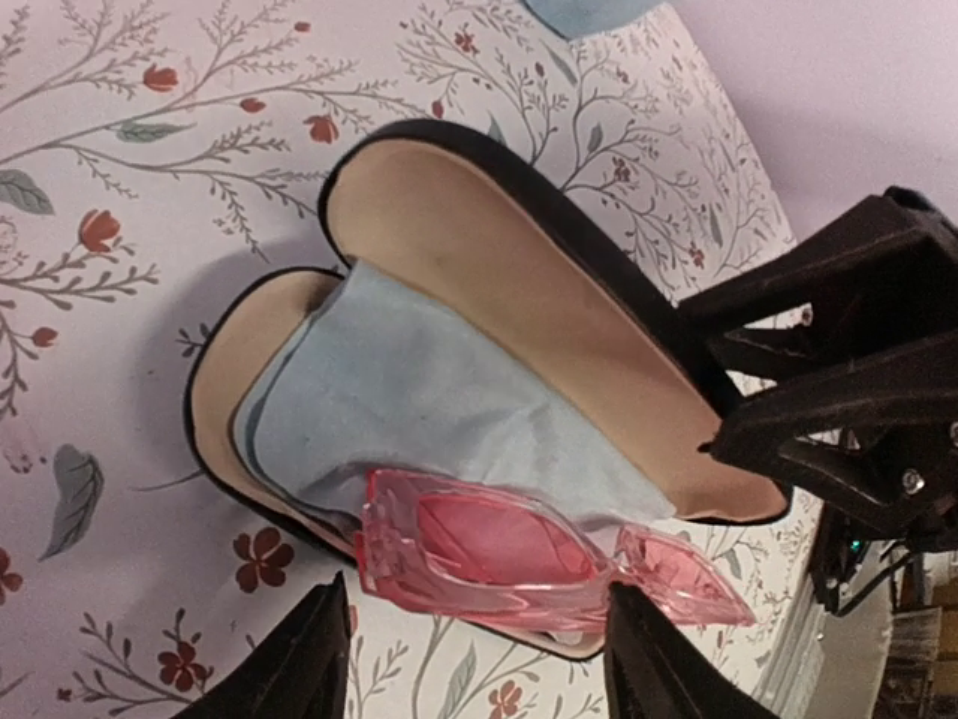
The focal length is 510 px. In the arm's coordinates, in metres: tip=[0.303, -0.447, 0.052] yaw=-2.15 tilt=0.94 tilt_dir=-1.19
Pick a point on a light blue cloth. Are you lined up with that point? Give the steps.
Light blue cloth: at (383, 381)
Going straight down, the gripper lands at: (432, 598)
Gap right in the image ≈ -0.006 m
Gap up in the image ≈ 0.052 m
Image right, in the arm's axes = (cos(yaw), sin(yaw)) = (cos(-2.15), sin(-2.15)) = (-0.547, -0.837)
Image up, in the arm's axes = (-sin(yaw), cos(yaw)) = (0.837, -0.547)
Move = gap right * image right + gap up * image up = -0.006 * (-0.547, -0.837) + 0.052 * (0.837, -0.547) = (0.047, -0.023) m
Goal = tip + move = (0.303, -0.447) + (0.047, -0.023) = (0.350, -0.470) m
Length of the move = sqrt(0.047^2 + (-0.023)^2) = 0.052 m
Lined up (within 0.02 m)? 0.052 >= 0.02, so no
